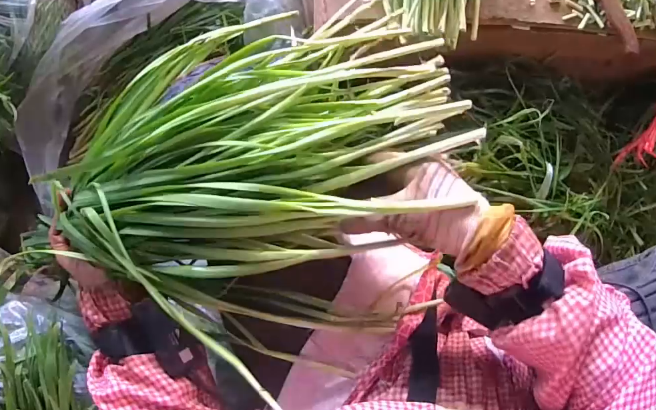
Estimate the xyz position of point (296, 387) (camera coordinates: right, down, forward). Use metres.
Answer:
(-0.026, 0.167, 0.346)

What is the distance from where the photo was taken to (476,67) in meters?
0.566

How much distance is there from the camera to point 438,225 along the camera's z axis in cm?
27.7

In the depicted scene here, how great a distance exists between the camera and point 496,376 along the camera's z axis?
0.341 metres

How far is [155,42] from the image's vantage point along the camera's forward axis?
651mm

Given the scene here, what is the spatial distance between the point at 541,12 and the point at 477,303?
1.263ft

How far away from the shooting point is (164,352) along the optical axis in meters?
0.303

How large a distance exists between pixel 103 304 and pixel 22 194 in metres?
0.846

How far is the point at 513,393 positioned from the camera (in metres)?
0.332

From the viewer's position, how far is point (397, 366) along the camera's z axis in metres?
0.346

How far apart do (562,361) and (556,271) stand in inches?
2.56

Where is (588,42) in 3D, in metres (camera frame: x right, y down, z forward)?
(0.404, -0.230, 0.499)

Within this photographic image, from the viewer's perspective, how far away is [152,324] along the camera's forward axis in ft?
1.022

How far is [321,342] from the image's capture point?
1.150 ft

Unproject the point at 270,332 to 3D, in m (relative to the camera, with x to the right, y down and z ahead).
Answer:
(-0.048, 0.110, 0.339)
